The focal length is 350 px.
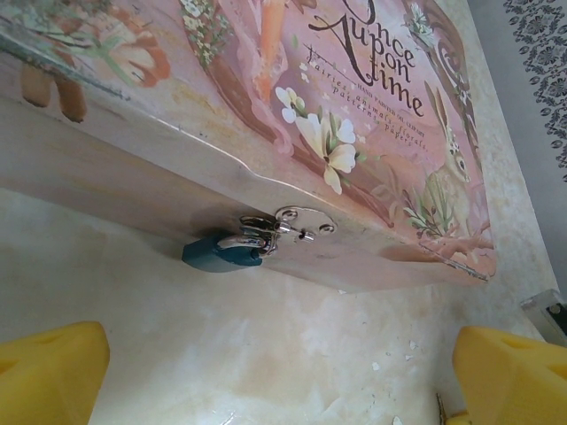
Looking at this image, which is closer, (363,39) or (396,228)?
(396,228)

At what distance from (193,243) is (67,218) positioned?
0.050 meters

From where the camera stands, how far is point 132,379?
13.6 centimetres

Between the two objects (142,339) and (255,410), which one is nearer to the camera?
(142,339)

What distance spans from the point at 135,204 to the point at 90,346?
5.1cm

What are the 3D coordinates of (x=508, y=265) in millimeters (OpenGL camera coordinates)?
(278, -60, -416)

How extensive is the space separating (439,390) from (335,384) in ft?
0.379

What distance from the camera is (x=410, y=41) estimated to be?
0.588 feet

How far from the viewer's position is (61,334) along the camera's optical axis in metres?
0.083

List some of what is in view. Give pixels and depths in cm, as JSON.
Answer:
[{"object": "tiny teal padlock", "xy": [221, 252], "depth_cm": 13.1}, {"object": "smooth pink tin", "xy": [372, 142], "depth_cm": 13.1}]

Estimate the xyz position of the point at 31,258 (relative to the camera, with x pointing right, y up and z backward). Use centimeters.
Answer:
(-8.9, -1.6, -12.5)

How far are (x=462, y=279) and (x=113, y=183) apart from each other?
0.503 feet

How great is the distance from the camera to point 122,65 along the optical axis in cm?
7.4

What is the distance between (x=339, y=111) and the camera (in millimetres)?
124

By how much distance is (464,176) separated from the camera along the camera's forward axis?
6.97 inches

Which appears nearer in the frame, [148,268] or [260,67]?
[260,67]

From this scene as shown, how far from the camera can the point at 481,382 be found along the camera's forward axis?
0.083m

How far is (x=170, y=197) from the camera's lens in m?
0.112
